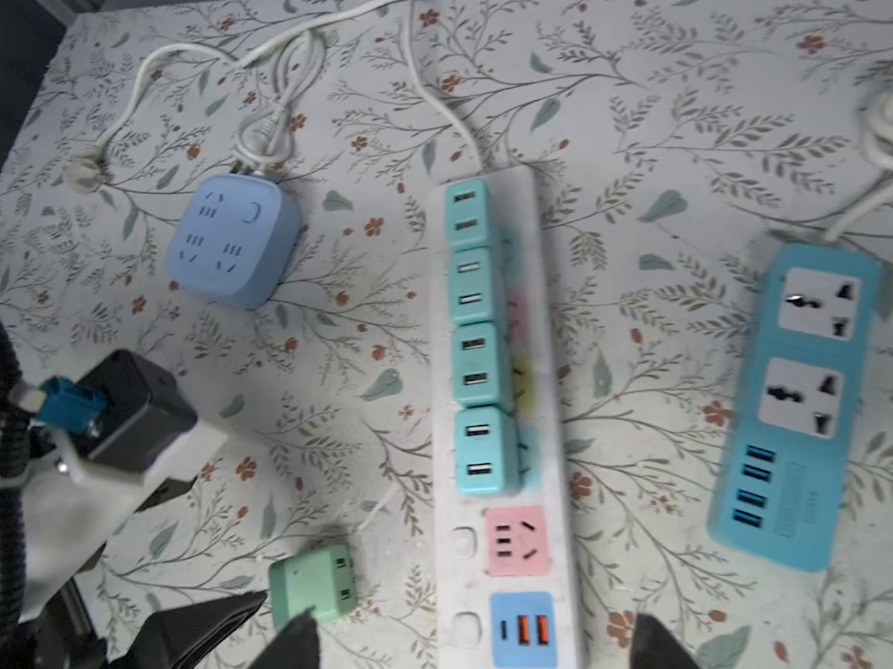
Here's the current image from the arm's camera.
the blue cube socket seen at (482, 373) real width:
3 cm
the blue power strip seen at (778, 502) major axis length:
16 cm
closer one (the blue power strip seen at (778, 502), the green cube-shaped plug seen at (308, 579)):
the blue power strip
